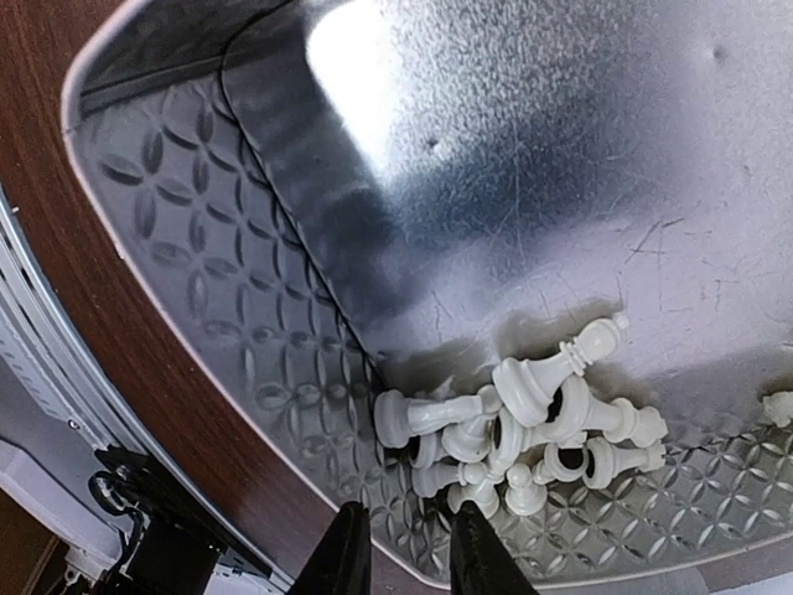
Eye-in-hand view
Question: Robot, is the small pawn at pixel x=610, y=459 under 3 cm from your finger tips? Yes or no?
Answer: No.

